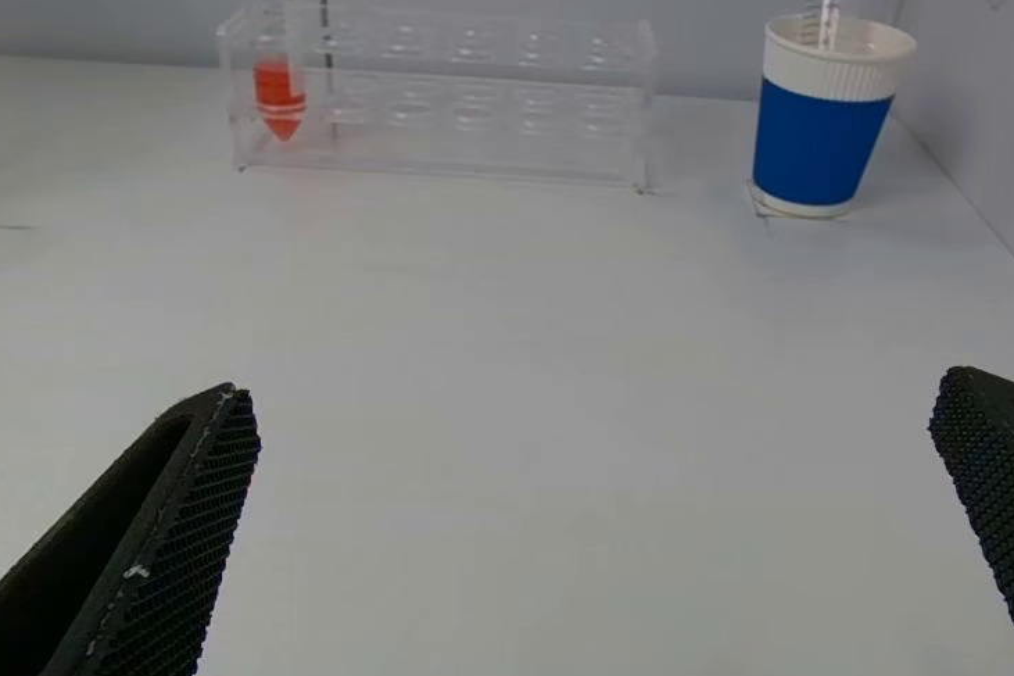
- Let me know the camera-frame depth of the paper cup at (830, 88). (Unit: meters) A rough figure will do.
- Approximately 0.45 m.
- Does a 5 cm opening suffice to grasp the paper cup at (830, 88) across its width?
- no
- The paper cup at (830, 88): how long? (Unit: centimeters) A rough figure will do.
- I'd say 11 cm.
